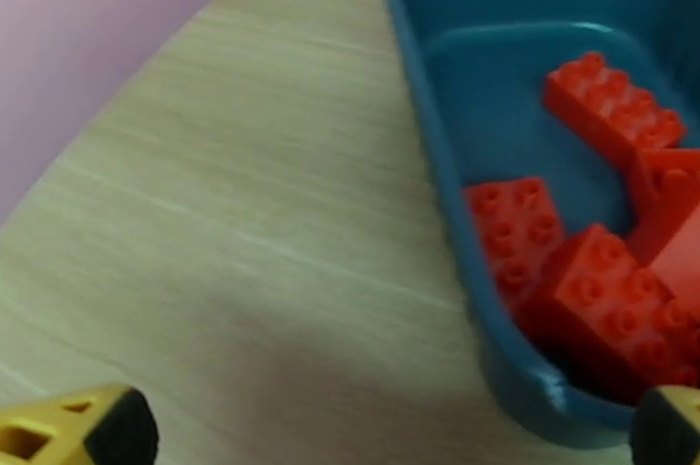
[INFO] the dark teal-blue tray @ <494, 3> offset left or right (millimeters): right by 56
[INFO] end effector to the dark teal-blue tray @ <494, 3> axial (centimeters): 24.2
